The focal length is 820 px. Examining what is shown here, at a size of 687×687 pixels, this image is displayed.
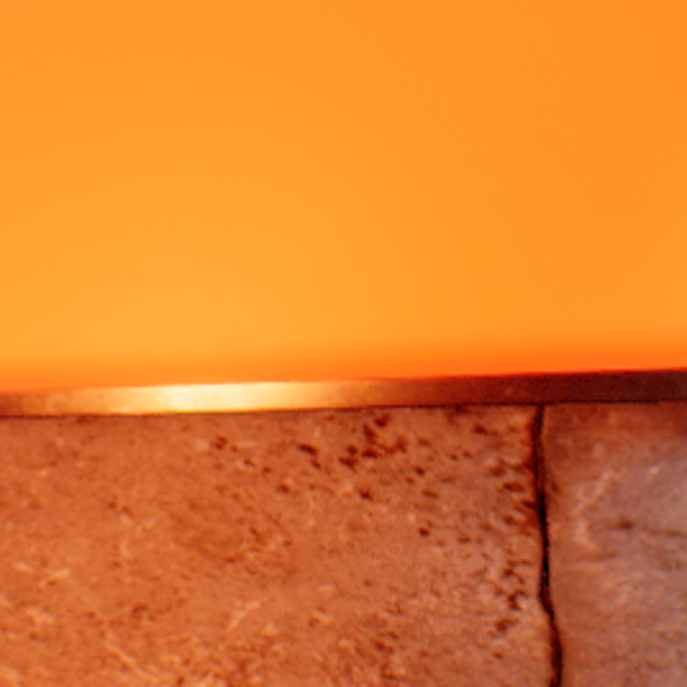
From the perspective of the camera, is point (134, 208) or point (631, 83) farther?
point (134, 208)

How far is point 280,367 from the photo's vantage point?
5.73ft

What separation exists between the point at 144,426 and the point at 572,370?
1074 millimetres

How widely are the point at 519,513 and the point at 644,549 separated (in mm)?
317

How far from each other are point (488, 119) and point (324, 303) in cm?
50

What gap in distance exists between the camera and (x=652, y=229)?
1437 mm

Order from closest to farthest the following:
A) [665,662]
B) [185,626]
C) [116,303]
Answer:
[116,303]
[665,662]
[185,626]

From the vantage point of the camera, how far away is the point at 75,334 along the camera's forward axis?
178cm

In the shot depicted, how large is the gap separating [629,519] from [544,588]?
13.7 inches

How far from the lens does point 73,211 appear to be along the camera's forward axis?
5.22ft

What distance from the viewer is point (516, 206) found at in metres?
1.45

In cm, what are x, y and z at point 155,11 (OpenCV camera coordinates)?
(-32, -57, 133)

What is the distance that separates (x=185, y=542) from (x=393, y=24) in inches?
62.3

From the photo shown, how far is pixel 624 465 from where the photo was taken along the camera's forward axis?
6.44 ft

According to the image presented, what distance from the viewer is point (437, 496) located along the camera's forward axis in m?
2.13

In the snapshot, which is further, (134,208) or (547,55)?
(134,208)

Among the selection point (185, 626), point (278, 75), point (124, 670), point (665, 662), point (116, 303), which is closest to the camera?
point (278, 75)

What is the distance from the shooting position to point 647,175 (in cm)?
138

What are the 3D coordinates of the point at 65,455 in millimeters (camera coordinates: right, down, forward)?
(-721, 270, 2220)

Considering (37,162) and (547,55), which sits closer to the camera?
(547,55)

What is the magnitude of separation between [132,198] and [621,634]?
5.61 ft

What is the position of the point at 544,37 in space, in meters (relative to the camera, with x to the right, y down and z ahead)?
(0.33, -0.50, 1.26)

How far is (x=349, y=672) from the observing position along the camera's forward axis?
2.57 metres
